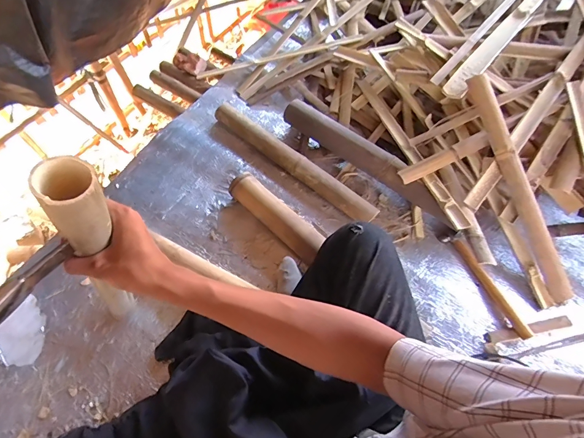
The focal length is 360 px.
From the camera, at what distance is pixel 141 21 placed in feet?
3.99

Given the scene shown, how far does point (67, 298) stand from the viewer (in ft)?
2.39

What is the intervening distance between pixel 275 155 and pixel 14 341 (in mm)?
709

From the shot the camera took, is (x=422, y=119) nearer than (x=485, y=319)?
No

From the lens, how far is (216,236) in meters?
0.83

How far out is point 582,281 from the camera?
85.3 centimetres

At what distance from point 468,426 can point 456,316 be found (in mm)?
514

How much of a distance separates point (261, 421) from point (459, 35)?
101.6cm

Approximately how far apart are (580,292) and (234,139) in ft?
2.90

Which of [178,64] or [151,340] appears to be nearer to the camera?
[151,340]

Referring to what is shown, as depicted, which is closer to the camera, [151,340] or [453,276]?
[151,340]

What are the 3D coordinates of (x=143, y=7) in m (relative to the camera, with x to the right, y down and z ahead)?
(-0.509, -0.724, 1.172)

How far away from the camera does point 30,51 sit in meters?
0.92

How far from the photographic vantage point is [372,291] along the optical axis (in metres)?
0.61

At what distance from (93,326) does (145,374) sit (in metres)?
0.15

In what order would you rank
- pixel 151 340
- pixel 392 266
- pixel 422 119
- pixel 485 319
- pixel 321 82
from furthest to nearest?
pixel 321 82 > pixel 422 119 > pixel 485 319 > pixel 151 340 > pixel 392 266

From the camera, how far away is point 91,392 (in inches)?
25.77

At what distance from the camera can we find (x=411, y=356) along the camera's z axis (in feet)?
1.23

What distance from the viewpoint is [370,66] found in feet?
3.33

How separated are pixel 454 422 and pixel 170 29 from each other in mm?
1789

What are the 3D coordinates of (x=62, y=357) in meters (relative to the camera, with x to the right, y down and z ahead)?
(-0.464, 0.279, 0.678)

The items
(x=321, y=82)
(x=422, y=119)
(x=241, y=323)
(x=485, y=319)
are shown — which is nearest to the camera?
(x=241, y=323)

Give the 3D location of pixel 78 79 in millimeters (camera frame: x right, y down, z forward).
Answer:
(-801, -524, 1267)
